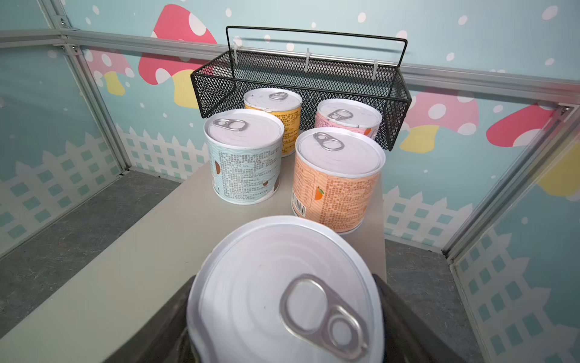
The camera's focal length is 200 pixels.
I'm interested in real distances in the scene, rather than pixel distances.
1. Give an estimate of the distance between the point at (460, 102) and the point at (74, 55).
Straight line: 1027 mm.
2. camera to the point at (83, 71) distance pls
I'd say 632 mm.
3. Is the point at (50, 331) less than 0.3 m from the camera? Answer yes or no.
Yes
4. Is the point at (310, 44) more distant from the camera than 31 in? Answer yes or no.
No
